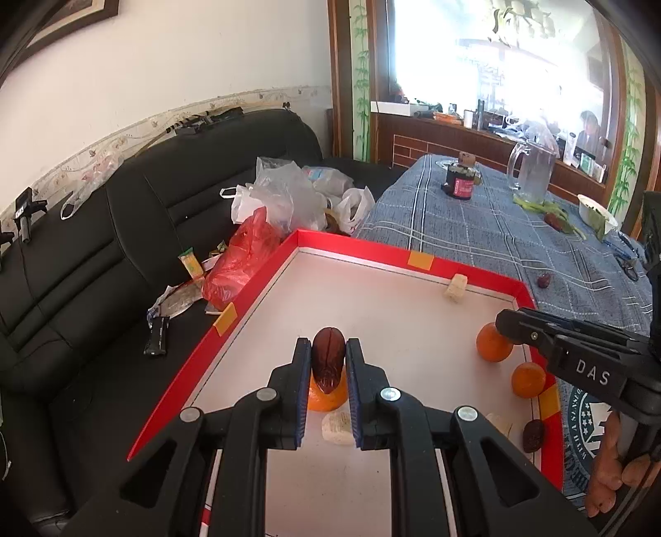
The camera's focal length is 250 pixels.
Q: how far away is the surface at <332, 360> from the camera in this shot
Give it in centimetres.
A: Approx. 10.9 cm.
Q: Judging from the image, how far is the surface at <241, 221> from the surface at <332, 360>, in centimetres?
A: Approx. 80.8 cm.
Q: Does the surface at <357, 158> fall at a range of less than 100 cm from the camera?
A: No.
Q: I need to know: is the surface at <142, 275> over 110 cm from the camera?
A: No.
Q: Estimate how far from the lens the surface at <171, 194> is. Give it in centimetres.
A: Approx. 72.8 cm.
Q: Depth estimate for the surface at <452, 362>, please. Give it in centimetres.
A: Approx. 17.8 cm.
